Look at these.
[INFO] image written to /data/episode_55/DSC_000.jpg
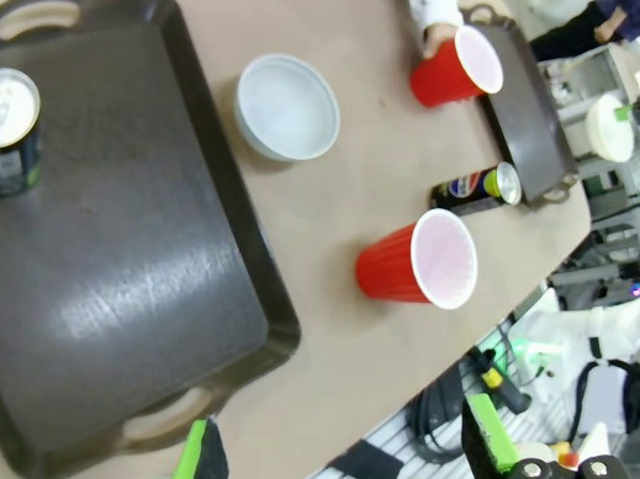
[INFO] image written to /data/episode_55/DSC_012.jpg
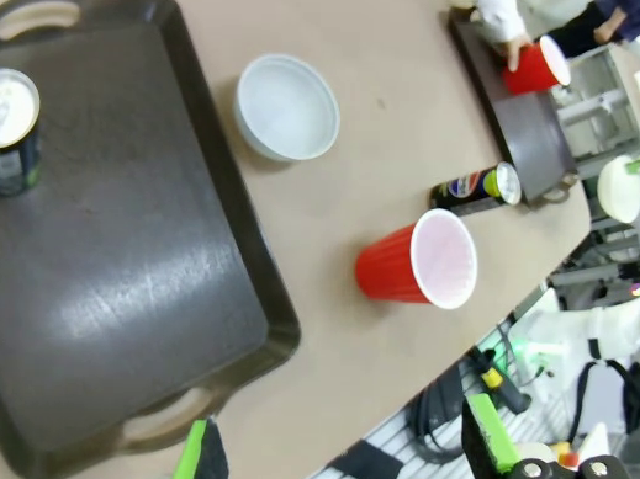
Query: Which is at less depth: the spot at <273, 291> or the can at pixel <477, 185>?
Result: spot at <273, 291>
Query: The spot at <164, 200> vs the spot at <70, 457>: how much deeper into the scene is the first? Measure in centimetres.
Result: 9.7
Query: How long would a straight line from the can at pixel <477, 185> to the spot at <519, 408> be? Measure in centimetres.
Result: 55.8
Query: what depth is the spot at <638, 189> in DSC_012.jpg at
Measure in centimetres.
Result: 66.0
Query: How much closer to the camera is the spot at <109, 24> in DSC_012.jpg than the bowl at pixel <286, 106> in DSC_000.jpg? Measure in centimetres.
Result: 10.5
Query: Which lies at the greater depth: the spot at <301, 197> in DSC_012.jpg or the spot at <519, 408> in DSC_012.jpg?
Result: spot at <519, 408> in DSC_012.jpg
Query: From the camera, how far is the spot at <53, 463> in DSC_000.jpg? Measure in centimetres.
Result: 29.3
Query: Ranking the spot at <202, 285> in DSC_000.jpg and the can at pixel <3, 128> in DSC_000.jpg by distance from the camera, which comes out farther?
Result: spot at <202, 285> in DSC_000.jpg
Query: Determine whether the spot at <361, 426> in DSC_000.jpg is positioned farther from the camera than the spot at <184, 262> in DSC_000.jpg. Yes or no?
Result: Yes.
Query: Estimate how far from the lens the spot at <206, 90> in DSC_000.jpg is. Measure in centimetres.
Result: 41.3
